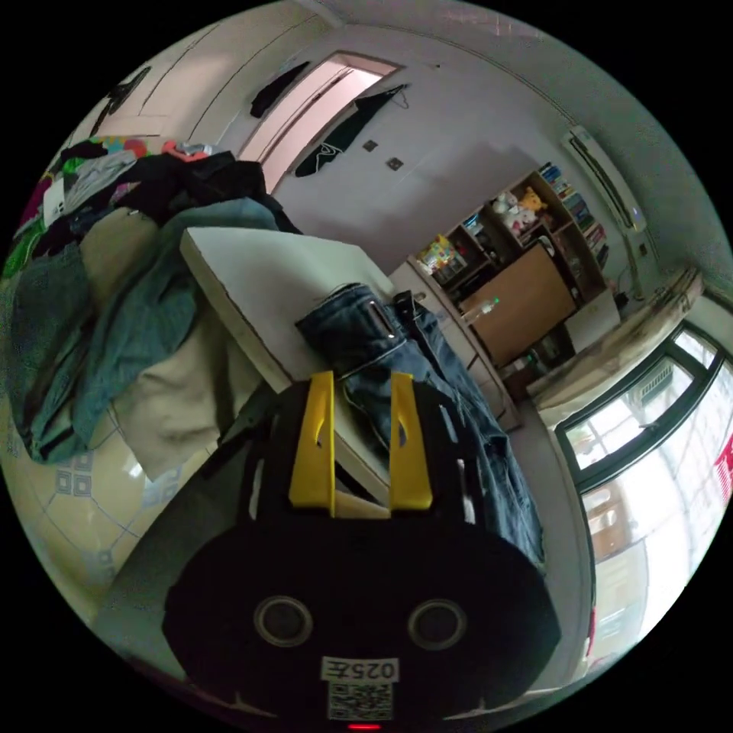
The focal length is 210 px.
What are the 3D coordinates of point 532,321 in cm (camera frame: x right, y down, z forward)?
(122.2, -40.4, 132.3)

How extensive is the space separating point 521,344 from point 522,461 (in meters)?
0.890

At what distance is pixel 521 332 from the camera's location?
138.4cm

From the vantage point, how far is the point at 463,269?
55.01 inches

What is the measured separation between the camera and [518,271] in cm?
121.9

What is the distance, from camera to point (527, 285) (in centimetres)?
123.6

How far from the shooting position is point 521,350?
1.437 meters

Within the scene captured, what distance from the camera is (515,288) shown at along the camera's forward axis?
4.171 feet

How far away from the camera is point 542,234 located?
104.8cm

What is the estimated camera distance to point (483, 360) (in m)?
1.409

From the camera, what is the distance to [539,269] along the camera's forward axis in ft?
3.798

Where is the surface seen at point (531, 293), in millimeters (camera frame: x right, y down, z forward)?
(1177, -593, 1244)

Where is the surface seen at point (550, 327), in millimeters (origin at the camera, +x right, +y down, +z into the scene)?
(1394, -361, 1292)
